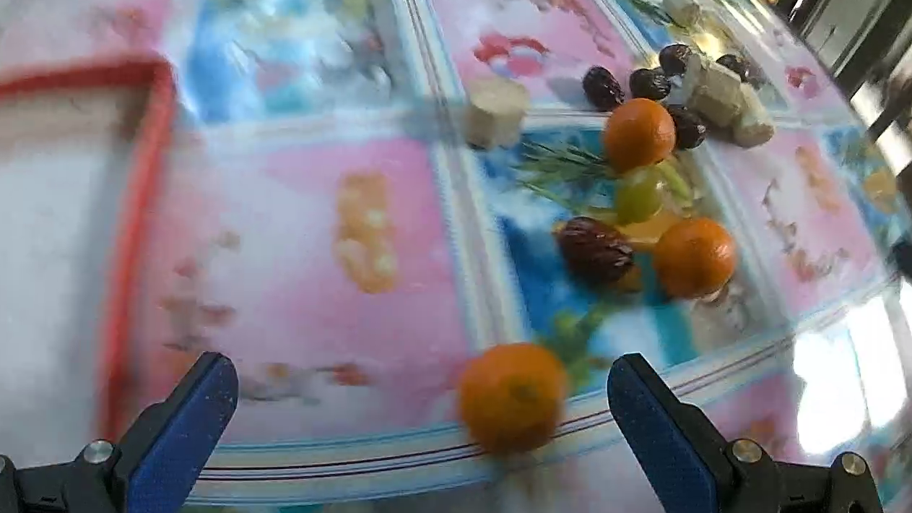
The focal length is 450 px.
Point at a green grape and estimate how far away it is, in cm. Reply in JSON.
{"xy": [641, 194], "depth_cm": 16.2}
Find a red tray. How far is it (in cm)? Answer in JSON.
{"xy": [139, 201], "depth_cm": 13.5}
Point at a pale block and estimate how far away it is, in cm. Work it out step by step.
Position in the image: (494, 111)
Edge pixels: (466, 109), (526, 117)
Size in pixels = sqrt((526 - 466)^2 + (117 - 109)^2) = 61 px
Actual size ≈ 2.5 cm
Distance = focal length * actual size / size in pixels = 450 * 2.5 / 61 = 18.4 cm
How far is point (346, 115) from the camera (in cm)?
18.9
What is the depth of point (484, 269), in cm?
15.8
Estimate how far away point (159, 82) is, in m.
0.157
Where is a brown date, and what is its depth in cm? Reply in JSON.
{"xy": [594, 248], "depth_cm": 14.8}
